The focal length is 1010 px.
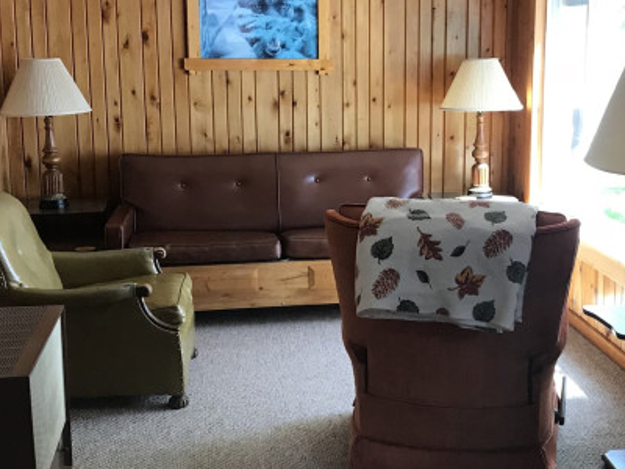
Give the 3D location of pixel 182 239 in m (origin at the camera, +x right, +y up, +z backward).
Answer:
(-0.66, -0.03, -5.26)

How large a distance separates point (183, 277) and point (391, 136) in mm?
1860

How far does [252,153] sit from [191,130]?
14.8 inches

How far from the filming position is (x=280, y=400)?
13.8 ft

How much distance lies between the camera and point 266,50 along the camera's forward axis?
18.9 ft

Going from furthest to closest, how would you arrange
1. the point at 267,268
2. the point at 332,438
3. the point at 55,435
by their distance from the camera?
the point at 267,268 > the point at 332,438 > the point at 55,435

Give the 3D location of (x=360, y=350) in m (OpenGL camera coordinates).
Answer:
(0.16, -0.38, -3.32)

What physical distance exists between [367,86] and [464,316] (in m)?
3.08

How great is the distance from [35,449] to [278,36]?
3559 millimetres

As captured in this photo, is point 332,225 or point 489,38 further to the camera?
point 489,38

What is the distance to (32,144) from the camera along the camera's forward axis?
18.6 ft

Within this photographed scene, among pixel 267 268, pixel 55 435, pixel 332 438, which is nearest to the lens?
pixel 55 435

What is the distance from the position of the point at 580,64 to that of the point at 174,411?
8.86 ft

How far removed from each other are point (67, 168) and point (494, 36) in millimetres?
2566

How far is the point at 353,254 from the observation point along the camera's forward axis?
322 cm

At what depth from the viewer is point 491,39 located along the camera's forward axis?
5927mm

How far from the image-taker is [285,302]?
5271 millimetres

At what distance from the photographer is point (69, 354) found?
13.2 feet

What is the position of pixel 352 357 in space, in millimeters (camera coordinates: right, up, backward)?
(134, -409, -3384)

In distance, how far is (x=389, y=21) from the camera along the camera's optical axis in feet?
19.1

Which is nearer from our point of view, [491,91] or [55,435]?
[55,435]

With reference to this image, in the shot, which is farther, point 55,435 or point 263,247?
point 263,247

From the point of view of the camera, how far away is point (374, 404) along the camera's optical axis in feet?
10.9
